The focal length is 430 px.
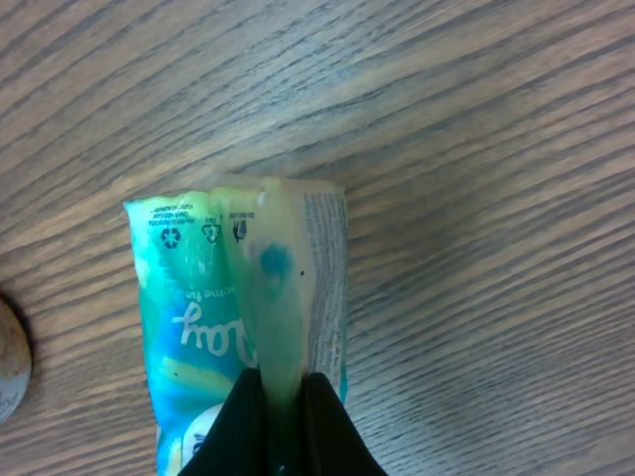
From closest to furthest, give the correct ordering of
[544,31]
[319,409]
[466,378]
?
1. [319,409]
2. [544,31]
3. [466,378]

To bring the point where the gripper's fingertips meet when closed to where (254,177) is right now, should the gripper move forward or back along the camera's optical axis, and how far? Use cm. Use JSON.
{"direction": "forward", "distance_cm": 5.5}

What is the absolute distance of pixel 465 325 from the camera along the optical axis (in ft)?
0.512

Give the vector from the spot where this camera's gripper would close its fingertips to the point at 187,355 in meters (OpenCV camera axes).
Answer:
(-0.025, -0.007, 0.003)

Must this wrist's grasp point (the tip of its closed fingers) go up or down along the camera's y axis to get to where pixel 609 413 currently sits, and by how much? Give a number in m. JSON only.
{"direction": "down", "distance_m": 0.029}

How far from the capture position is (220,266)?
0.312 feet

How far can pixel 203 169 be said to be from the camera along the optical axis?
0.149 meters

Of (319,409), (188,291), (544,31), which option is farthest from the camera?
(544,31)

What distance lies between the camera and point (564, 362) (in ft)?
0.515

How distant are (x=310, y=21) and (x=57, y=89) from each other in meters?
0.092

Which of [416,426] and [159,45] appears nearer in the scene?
[159,45]

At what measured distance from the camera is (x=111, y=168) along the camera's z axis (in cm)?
15.1

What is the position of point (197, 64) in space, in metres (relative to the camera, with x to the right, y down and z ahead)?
(-0.041, -0.059, 0.143)

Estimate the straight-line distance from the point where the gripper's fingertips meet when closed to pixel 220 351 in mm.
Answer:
19

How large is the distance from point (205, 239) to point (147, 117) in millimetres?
76

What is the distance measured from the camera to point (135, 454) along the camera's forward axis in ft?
0.565

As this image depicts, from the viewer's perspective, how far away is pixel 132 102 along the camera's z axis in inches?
5.75

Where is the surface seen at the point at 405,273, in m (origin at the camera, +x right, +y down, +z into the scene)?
(0.031, 0.012, 0.153)

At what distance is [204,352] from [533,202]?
0.117 metres

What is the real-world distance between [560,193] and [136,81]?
0.149m

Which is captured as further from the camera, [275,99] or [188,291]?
[275,99]

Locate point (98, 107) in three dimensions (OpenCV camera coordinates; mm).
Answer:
(-77, -46, 147)

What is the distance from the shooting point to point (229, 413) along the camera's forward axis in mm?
72

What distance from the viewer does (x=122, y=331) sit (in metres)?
0.162

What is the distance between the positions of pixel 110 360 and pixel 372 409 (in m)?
0.104

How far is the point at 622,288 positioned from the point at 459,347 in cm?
5.8
